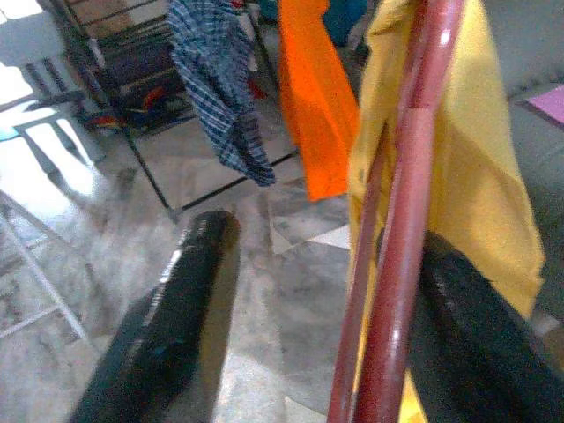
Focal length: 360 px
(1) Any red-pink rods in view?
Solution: yes
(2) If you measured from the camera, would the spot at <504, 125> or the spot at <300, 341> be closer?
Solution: the spot at <504, 125>
